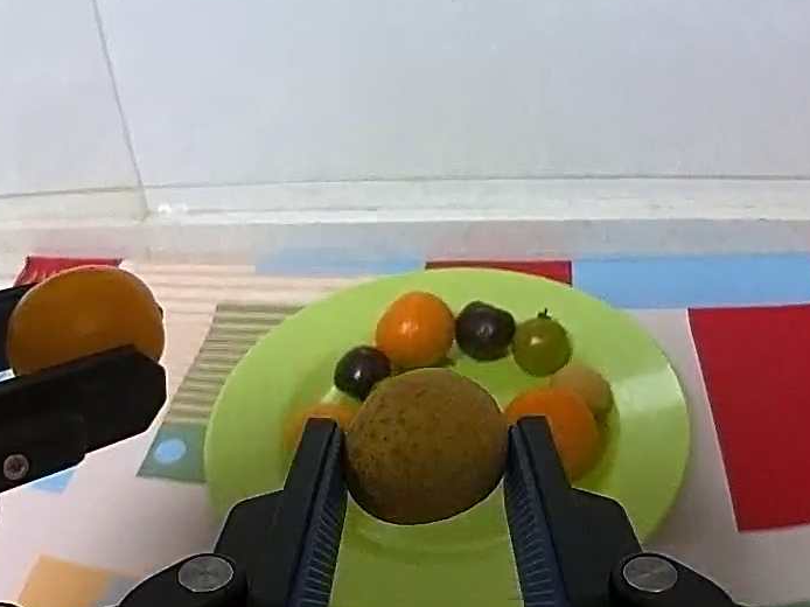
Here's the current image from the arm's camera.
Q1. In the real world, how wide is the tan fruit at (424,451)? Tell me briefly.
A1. Somewhere near 25 mm.

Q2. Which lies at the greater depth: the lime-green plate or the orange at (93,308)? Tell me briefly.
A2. Looks like the lime-green plate.

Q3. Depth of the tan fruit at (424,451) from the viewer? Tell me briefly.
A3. Looks like 107 mm.

